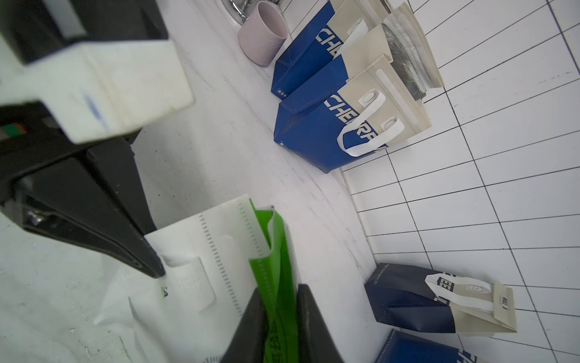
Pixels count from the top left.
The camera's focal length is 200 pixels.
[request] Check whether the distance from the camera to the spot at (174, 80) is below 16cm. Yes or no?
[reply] Yes
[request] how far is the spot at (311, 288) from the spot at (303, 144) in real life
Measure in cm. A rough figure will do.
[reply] Estimated: 30cm.
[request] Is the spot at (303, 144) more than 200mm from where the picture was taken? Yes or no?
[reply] Yes
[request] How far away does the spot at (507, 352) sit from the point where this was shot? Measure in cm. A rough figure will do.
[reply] It's about 48cm away.
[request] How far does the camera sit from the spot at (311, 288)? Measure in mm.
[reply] 443mm.
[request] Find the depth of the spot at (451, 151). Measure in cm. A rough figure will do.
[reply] It's 48cm away.
